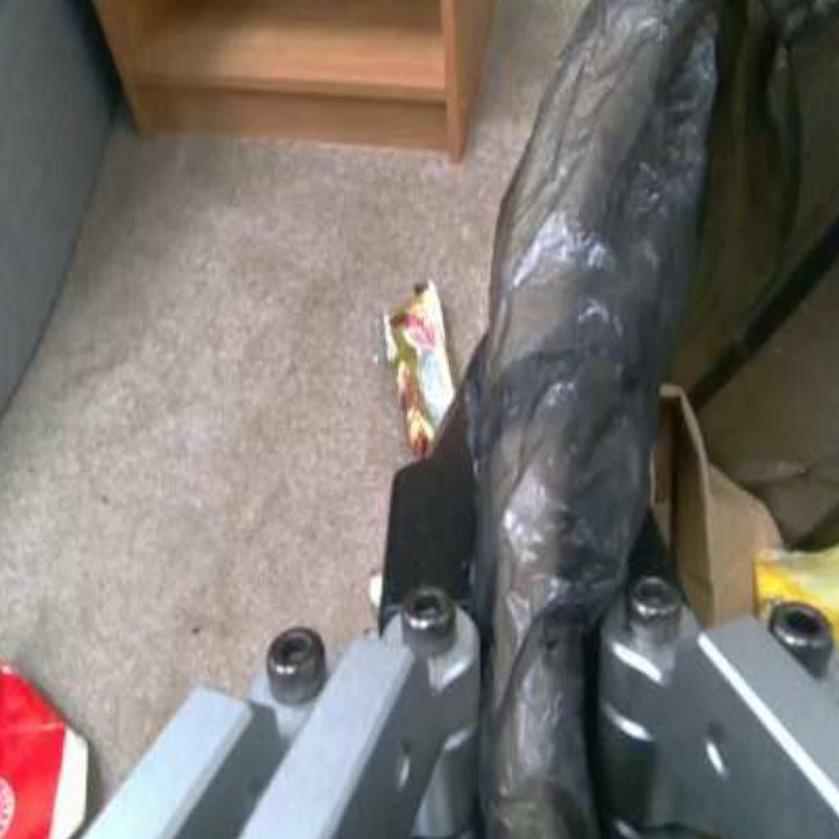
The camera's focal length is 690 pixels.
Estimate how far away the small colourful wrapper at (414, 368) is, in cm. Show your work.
True span ≈ 5.2 cm
Edge pixels: (391, 372), (450, 362)
Apparent span = √((450 - 391)² + (372 - 362)²) = 60 px
Depth = focal length · true span / apparent span = 690 · 5.2 / 60 = 59.8 cm
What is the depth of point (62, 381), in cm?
68.7
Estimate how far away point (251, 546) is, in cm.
59.1
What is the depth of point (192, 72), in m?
0.790
